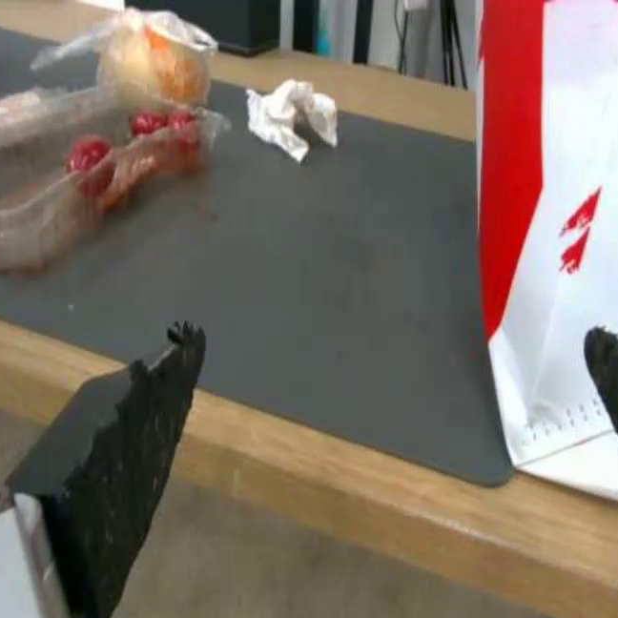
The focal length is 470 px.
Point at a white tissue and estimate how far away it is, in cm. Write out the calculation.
Location: (292, 103)
Opposite edges: (248, 122), (335, 119)
Span in pixels = √((335 − 248)² + (122 − 119)²) = 87 px
Actual span ≈ 8.0 cm
Depth = focal length × actual span / span in pixels = 470 × 8.0 / 87 = 43.2 cm
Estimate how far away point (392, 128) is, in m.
0.513
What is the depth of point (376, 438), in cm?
20.8
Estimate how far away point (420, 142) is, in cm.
49.3
